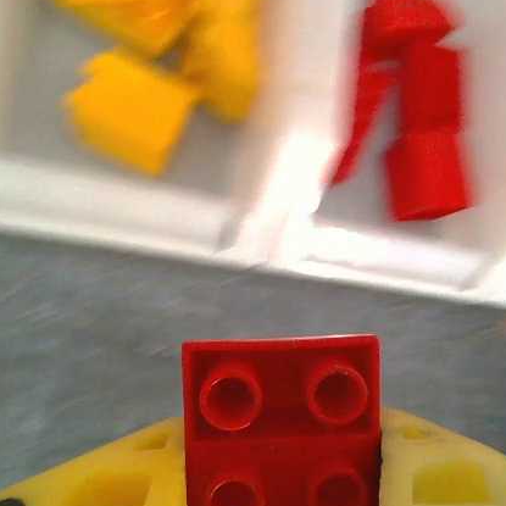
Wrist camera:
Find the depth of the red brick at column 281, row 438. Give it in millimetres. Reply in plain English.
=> In this image, the depth of the red brick at column 281, row 438 is roughly 74 millimetres.
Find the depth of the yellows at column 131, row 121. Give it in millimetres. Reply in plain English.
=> In this image, the depth of the yellows at column 131, row 121 is roughly 189 millimetres.
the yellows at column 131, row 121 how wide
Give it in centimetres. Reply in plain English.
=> To fit around the yellows at column 131, row 121, the fingers should spread 4.2 centimetres.
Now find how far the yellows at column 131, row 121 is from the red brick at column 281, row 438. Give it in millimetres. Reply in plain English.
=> The vector from the red brick at column 281, row 438 to the yellows at column 131, row 121 has a length of 154 millimetres.
